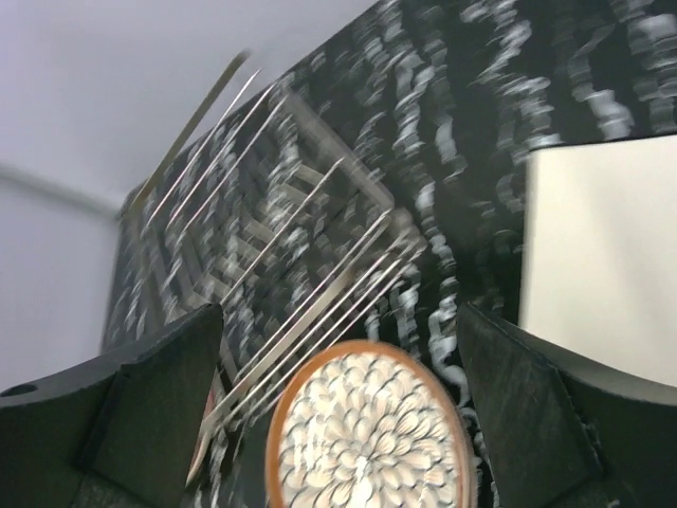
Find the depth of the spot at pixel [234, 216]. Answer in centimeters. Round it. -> 65 centimeters
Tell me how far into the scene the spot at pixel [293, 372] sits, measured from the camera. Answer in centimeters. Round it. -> 48 centimeters
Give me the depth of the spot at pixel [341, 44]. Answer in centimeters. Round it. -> 61 centimeters
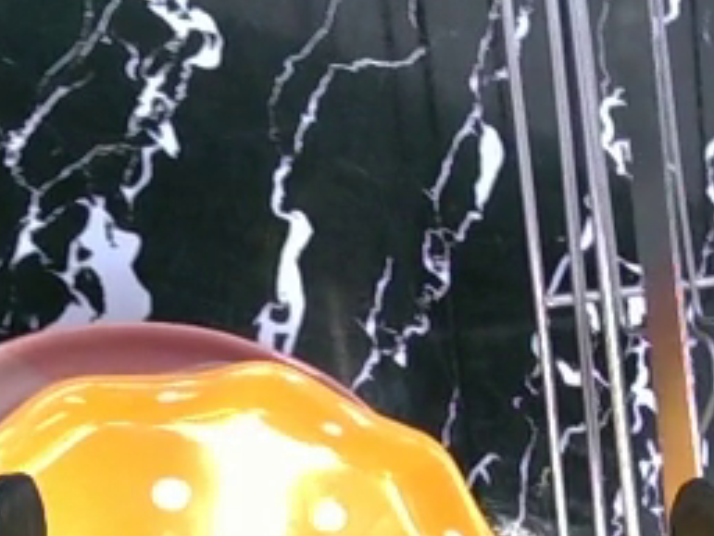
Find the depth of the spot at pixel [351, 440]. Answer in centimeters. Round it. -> 28 centimeters
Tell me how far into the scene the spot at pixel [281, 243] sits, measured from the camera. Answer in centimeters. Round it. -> 33 centimeters
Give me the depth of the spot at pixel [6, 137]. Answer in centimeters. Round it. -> 30 centimeters
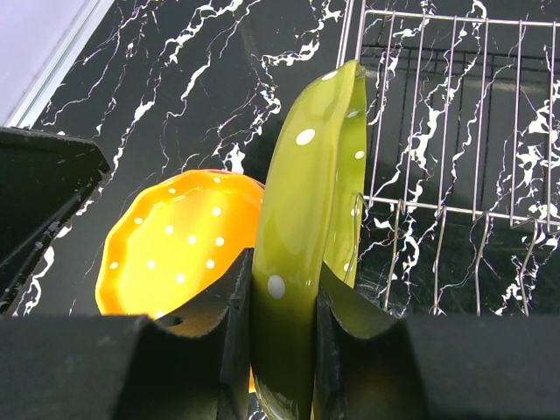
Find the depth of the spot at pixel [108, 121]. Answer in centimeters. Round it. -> 38 centimeters
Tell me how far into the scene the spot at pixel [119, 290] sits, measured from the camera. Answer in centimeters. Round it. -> 31 centimeters
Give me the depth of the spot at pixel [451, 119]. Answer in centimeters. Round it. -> 34 centimeters
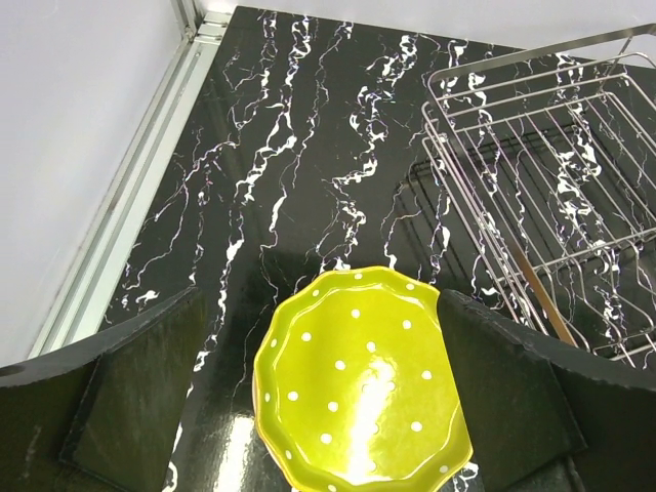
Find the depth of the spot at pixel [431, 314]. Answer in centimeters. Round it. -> 36 centimeters
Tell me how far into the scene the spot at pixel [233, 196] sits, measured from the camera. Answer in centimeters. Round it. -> 48 centimeters
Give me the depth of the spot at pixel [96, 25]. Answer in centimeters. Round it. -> 45 centimeters
